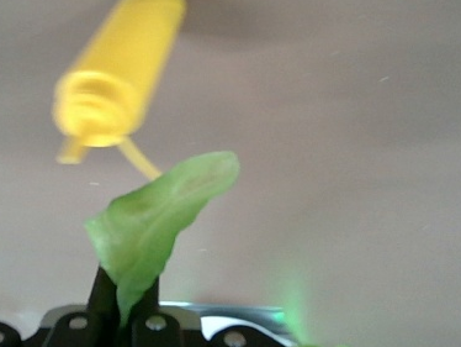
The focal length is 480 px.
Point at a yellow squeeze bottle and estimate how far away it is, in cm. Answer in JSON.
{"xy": [104, 93], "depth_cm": 25.5}
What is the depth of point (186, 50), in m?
0.392
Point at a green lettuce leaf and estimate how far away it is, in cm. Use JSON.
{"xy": [131, 235], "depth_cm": 13.7}
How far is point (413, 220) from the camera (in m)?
0.456
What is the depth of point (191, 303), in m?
0.647
